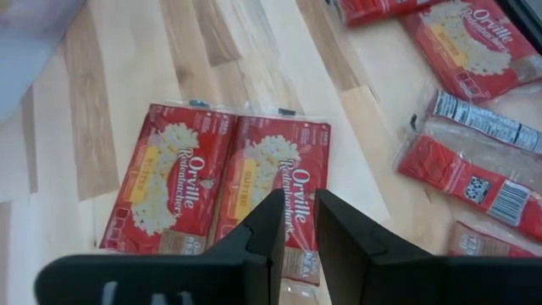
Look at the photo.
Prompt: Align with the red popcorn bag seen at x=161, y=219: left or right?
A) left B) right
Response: A

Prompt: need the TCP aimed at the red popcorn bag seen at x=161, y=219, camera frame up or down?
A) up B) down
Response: B

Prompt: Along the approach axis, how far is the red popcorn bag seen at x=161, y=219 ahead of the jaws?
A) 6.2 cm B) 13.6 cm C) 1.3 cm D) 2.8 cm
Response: B

